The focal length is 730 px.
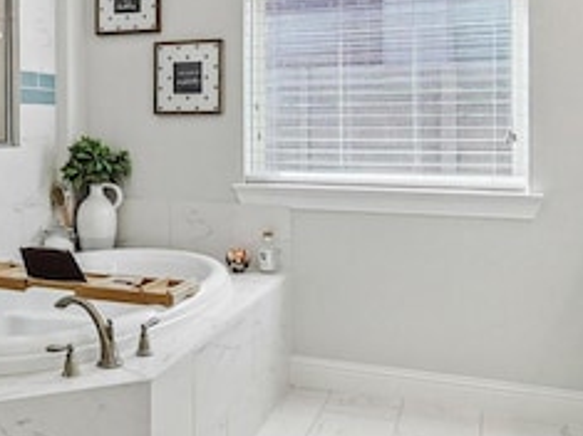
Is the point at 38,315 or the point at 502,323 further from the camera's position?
the point at 502,323

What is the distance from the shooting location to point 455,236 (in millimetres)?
3169

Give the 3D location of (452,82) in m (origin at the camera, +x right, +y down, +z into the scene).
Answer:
(0.65, -0.57, 3.13)

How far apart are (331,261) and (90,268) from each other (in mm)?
1062

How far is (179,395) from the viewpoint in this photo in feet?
6.95

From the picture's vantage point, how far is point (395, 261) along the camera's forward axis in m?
3.24

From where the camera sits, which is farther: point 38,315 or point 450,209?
point 450,209

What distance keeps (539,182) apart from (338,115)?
2.74 ft

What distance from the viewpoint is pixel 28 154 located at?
10.2ft

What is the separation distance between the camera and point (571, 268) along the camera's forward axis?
308cm

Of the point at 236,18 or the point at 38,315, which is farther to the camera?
the point at 236,18

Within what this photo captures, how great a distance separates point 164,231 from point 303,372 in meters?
0.89

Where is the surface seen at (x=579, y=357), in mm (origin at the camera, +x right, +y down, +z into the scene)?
(1077, 522, 3127)

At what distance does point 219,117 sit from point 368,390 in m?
1.36

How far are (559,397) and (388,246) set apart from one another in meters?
0.85

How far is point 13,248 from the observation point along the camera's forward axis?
9.92 ft

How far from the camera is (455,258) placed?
125 inches

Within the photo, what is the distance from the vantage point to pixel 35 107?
3150 mm

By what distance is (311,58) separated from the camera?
10.7 feet

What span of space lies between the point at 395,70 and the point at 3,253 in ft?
6.06

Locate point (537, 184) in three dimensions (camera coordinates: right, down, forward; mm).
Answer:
(932, -147, 3058)
